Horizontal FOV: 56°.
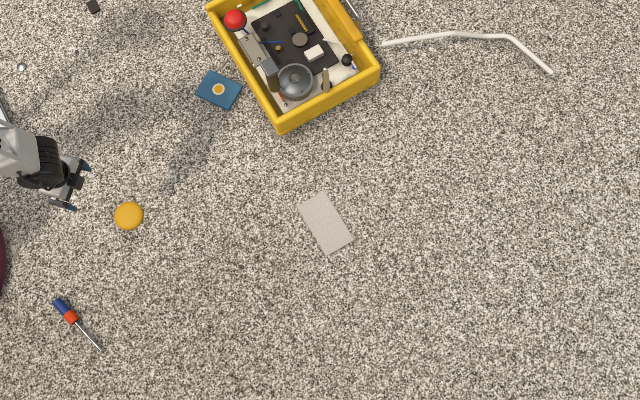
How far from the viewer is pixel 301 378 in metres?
1.694

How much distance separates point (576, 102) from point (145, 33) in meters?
1.419

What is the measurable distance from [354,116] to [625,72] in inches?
34.41

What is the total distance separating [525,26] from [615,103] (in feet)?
1.235

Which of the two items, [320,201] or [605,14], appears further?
[605,14]

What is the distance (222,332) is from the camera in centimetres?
173.5

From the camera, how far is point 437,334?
1.711 m

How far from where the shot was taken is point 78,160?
4.695ft

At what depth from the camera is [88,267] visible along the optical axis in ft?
5.901

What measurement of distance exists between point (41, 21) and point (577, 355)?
199.9 centimetres

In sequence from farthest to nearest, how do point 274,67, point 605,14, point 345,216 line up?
point 605,14 → point 345,216 → point 274,67

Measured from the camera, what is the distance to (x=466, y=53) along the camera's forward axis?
1936mm

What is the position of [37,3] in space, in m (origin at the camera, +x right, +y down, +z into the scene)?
(-0.967, -0.673, 2.043)

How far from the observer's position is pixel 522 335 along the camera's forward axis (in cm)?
170.2

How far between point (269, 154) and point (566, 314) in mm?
998

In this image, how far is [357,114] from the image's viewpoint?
1895 millimetres

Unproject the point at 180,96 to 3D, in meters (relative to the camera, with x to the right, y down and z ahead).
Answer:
(-0.452, -0.335, 1.933)

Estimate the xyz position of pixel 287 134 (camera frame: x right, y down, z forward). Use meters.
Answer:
(-0.103, -0.207, 1.886)

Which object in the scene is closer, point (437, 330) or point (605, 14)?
point (437, 330)

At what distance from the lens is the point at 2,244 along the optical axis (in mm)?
1809

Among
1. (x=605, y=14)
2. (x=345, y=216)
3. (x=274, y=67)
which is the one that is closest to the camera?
(x=274, y=67)

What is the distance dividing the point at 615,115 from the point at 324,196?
0.944 m

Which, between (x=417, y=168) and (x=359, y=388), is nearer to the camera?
(x=359, y=388)
